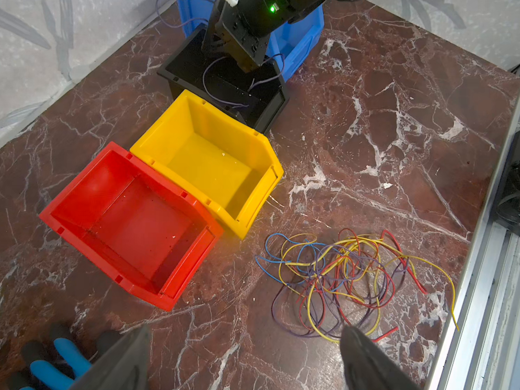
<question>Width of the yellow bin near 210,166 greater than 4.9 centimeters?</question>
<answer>Yes</answer>
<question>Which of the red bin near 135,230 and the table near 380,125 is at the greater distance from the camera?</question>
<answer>table</answer>
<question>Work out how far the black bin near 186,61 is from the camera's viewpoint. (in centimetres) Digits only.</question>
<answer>38.4</answer>
